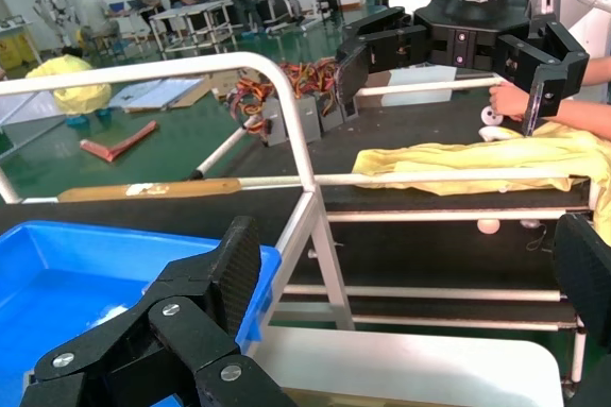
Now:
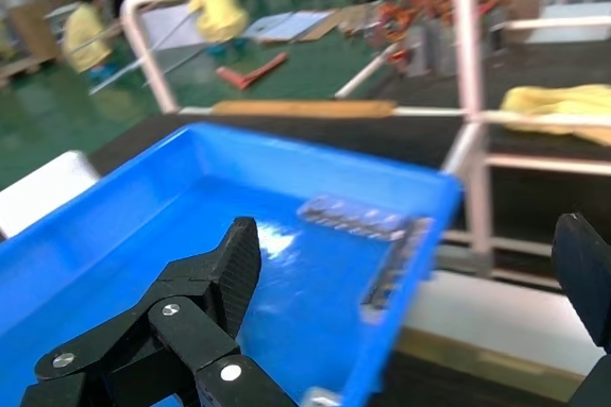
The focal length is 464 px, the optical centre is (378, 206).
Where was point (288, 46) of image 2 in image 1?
[160, 113]
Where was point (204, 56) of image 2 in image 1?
[64, 129]
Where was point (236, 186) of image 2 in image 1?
[80, 276]
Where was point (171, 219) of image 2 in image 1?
[8, 318]
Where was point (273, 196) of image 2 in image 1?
[119, 282]
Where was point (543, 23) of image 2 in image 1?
[388, 90]
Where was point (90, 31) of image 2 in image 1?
out of view
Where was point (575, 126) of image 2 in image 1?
[410, 182]
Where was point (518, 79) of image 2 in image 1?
[367, 141]
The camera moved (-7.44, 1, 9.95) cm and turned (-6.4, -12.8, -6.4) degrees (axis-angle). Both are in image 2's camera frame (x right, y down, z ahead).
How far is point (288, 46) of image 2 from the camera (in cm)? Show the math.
Match in image 1: (160, 113)
Lens distortion: small
Corrected for the turn = (160, 113) rotated by (6.4, 12.8, 6.4) degrees = (285, 49)
Shift in x = 285 - 288 = -3 px, too small to triangulate
Estimated depth ≈ 526.3 cm
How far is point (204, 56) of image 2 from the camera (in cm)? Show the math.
Match in image 1: (64, 129)
Lens distortion: small
Corrected for the turn = (64, 129) rotated by (6.4, 12.8, 6.4) degrees = (203, 60)
Shift in y = 60 - 56 = 4 px, too small to triangulate
Estimated depth ≈ 553.0 cm
